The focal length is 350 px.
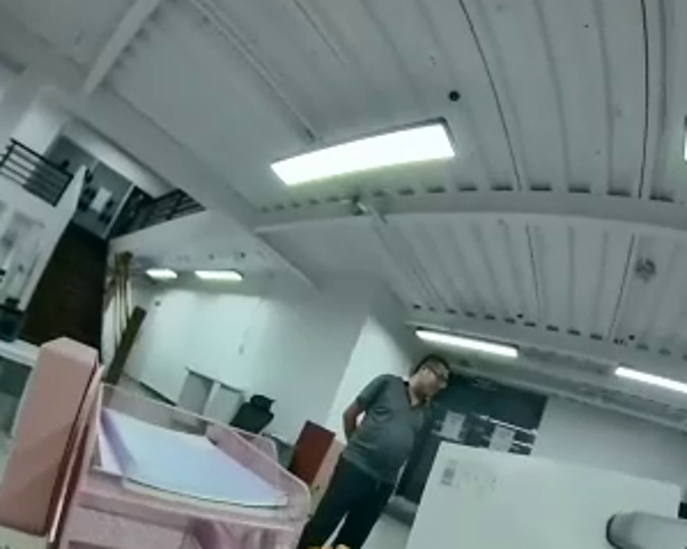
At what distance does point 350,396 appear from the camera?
365.8 cm

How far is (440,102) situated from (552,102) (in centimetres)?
58.0

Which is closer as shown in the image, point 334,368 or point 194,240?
point 334,368

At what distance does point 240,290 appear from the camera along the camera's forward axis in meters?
5.089

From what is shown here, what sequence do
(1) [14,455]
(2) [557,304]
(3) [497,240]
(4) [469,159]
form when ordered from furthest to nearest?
1. (2) [557,304]
2. (3) [497,240]
3. (4) [469,159]
4. (1) [14,455]

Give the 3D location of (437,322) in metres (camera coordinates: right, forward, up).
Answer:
(1.142, 4.139, -0.548)

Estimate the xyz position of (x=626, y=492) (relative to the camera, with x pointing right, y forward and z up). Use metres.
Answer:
(0.191, 0.160, -0.126)

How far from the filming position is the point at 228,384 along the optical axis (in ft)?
13.465

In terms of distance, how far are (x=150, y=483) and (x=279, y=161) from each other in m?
2.205

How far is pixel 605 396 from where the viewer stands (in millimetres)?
3820

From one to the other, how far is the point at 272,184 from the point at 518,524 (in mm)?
3325

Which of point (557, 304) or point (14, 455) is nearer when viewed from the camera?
point (14, 455)

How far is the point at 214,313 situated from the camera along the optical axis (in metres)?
5.101

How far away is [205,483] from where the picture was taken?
29.7 cm

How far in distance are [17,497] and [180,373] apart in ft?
17.030

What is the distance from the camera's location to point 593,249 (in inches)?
89.81

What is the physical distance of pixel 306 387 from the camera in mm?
3725

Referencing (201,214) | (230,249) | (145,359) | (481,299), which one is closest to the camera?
(481,299)

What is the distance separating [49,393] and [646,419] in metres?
5.622

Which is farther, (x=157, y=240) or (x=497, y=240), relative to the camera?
(x=157, y=240)

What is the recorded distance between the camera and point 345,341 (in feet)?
12.566

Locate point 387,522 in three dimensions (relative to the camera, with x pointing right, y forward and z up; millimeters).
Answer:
(661, 3983, -3419)

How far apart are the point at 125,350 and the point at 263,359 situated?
1875mm
